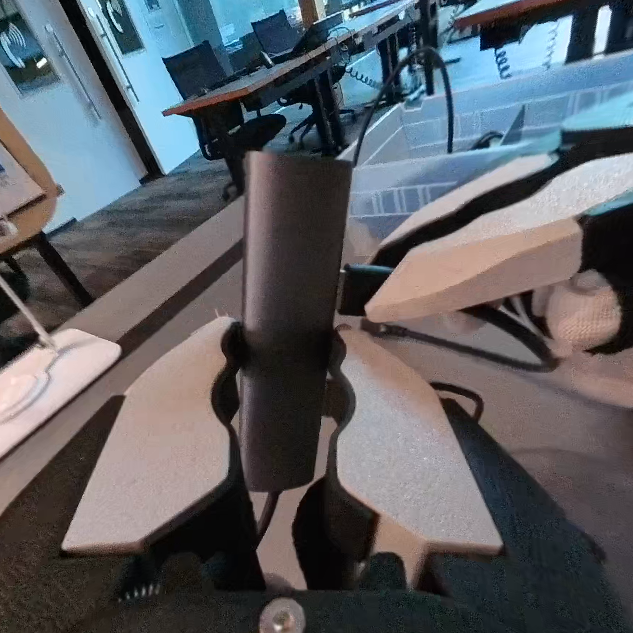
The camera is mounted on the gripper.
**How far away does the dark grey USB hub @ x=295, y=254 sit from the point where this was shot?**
10.9cm.

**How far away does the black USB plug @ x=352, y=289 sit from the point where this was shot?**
12.6cm.

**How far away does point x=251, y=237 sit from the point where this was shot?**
10.9cm.

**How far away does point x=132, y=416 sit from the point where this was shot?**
8.2cm.

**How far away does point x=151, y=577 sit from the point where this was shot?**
5.8cm.

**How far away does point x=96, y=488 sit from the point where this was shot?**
6.5cm.

